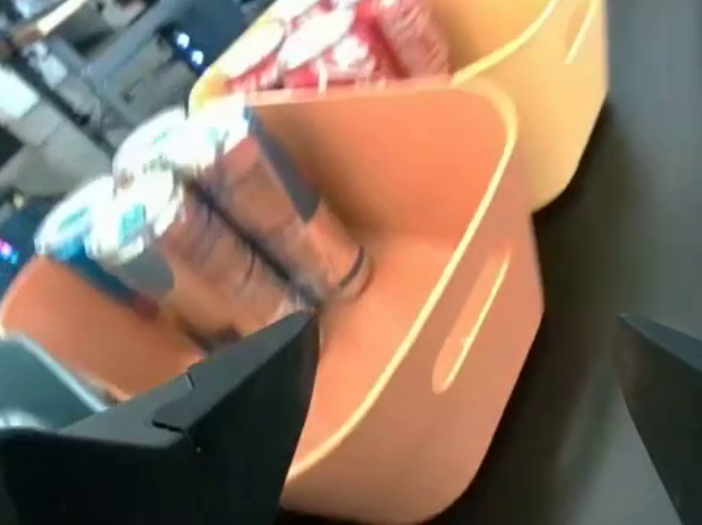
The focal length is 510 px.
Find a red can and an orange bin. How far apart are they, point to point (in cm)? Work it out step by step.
Red can: pixel (334, 52), depth ≈ 29.7 cm
Orange bin: pixel (407, 158), depth ≈ 26.9 cm
Gap in the image plane ≈ 8.1 cm
Depth gap = 29.7 − 26.9 = 2.8 cm
Total distance = √(gap in the image plane² + depth gap²) = √(8.1² + 2.8²) = 8.6 cm
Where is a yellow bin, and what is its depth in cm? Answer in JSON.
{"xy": [504, 10], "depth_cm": 38.4}
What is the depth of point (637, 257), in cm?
26.6
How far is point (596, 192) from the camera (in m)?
0.306
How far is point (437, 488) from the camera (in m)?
0.193
